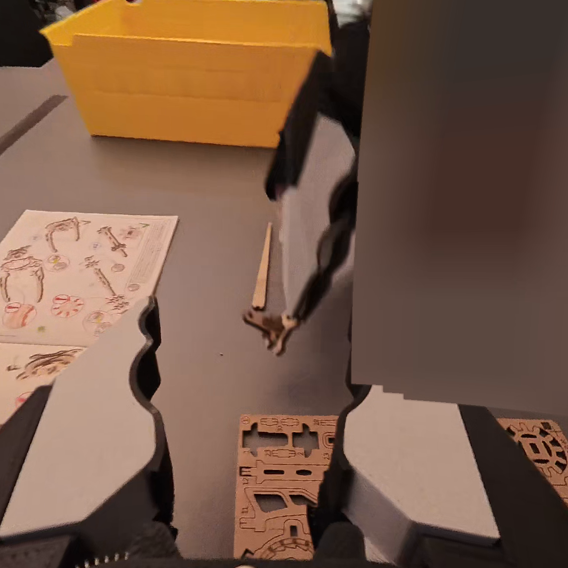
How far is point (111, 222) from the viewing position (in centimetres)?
33.6

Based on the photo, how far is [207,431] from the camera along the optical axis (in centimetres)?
19.8

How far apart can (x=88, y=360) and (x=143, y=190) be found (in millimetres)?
321

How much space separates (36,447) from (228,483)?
13.2 cm

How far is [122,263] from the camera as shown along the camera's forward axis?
0.970 ft

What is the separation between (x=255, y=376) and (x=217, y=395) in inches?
1.06

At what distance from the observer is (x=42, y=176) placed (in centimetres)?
38.7

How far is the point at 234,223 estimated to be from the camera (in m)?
0.347

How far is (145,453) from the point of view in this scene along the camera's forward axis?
0.068 meters

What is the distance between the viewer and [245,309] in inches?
10.62

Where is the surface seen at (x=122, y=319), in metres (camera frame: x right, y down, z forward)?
(-0.050, 0.011, 0.112)

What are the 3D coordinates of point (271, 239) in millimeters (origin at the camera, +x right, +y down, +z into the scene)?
(-13, -37, 332)

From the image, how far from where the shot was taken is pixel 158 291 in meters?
0.277

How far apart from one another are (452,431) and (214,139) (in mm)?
444

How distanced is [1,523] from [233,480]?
0.141 meters

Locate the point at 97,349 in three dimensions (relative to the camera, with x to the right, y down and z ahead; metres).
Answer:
(-0.051, 0.018, 0.097)

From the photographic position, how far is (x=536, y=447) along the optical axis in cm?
20.6
